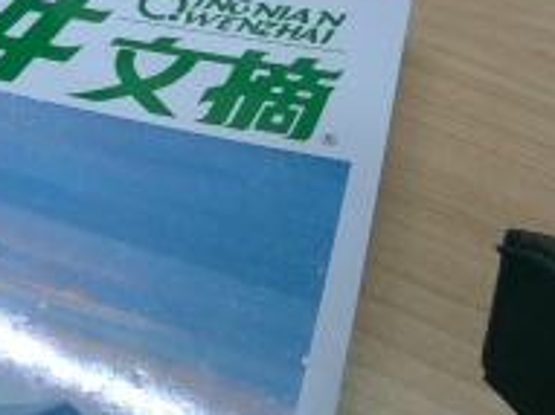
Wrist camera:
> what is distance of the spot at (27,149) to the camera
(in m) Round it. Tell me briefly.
From the lens, the spot at (27,149) is about 0.15 meters away.
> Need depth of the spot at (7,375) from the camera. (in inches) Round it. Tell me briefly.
The distance between the lens and the spot at (7,375) is 5 inches.
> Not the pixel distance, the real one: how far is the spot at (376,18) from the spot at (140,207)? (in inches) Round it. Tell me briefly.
Between the spot at (376,18) and the spot at (140,207), the distance is 4 inches.
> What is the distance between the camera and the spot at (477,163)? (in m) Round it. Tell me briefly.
From the viewpoint of this photo, the spot at (477,163) is 0.19 meters away.
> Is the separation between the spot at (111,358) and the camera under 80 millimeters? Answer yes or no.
No.
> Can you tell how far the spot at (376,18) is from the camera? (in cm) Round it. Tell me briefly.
Along the camera's viewing axis, the spot at (376,18) is 19 centimeters out.
